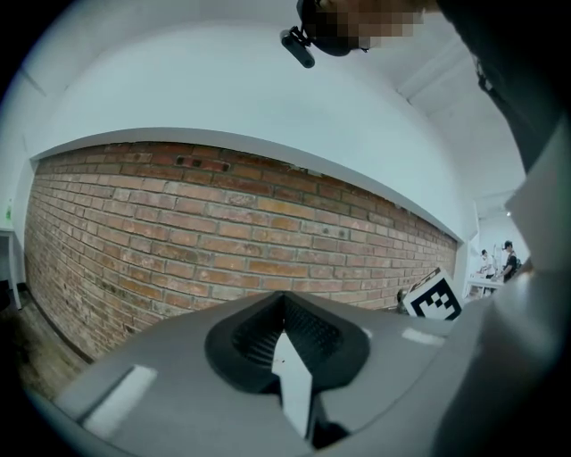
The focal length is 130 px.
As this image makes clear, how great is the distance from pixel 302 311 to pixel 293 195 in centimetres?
48.1

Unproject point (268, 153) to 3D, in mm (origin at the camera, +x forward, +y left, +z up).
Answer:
(434, 55, 259)

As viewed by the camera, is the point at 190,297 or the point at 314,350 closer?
the point at 314,350

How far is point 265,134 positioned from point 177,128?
11.24 inches

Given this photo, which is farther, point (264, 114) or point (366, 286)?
point (366, 286)

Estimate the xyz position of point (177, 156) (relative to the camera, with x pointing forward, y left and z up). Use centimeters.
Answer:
(41.6, 42.4, 28.4)

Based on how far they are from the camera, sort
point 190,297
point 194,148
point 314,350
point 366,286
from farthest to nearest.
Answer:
point 366,286, point 194,148, point 190,297, point 314,350

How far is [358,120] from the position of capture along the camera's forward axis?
481 millimetres

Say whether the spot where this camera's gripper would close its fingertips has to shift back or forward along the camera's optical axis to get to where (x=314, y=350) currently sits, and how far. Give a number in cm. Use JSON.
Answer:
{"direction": "back", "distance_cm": 4.2}

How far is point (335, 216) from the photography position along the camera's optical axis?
1.850 ft

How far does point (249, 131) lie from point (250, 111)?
0.307ft

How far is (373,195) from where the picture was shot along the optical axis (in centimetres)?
64.0

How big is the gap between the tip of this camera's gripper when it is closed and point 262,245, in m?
0.379

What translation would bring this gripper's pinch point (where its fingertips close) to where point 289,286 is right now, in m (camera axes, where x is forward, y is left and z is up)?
(0.381, -0.010, -0.172)

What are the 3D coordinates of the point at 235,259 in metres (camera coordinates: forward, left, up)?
(0.450, 0.174, -0.110)

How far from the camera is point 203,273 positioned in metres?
0.417

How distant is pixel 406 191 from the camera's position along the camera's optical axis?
535 millimetres

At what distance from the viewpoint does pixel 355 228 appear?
1.936 ft

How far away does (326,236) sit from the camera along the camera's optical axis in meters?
0.545

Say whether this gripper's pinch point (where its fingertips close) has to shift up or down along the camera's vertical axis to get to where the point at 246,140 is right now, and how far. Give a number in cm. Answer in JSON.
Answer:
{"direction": "up", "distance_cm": 32.9}

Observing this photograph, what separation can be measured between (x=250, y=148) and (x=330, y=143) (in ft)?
0.927

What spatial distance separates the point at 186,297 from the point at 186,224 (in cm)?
26.6

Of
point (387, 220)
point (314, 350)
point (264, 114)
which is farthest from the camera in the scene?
point (387, 220)

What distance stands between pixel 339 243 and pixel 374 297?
0.395 metres

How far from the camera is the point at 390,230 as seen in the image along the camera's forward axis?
66.0cm

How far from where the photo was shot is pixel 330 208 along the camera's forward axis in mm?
561
